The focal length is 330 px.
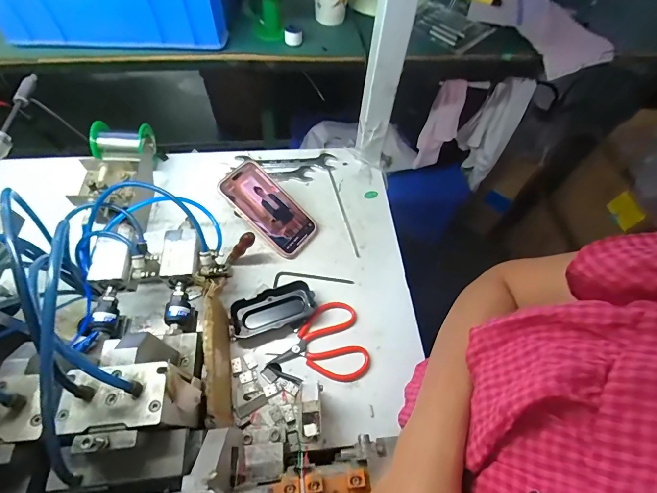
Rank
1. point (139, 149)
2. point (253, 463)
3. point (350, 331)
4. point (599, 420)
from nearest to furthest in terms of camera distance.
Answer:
point (599, 420), point (253, 463), point (350, 331), point (139, 149)

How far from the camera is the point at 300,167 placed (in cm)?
59.3

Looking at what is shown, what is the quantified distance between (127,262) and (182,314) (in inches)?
3.54

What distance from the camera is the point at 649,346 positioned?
19.8cm

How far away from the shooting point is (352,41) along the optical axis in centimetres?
54.9

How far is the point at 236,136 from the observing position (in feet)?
5.162

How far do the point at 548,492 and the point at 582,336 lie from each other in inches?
3.95

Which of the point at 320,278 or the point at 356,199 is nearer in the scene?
the point at 320,278

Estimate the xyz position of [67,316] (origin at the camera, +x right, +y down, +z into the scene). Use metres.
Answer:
(-0.346, 0.093, 0.443)

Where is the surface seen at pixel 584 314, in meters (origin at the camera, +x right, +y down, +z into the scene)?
(0.171, 0.046, 0.225)

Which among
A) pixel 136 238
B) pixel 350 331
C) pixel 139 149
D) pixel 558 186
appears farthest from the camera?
pixel 558 186

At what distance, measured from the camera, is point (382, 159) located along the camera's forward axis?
1.020 m

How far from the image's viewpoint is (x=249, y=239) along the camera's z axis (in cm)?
44.8

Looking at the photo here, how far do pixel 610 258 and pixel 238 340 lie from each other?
38.8 centimetres

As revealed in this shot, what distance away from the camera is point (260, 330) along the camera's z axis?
0.445m

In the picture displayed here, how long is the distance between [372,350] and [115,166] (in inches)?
17.43

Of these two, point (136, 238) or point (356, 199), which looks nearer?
point (136, 238)

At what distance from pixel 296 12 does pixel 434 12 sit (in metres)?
0.252

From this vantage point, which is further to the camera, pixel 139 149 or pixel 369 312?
pixel 139 149

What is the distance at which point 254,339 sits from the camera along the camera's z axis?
0.438 m

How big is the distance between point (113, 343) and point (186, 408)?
5.21 inches

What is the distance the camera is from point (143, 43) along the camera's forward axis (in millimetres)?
502

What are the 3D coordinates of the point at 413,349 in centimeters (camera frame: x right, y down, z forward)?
(11.2, 13.5, 43.9)
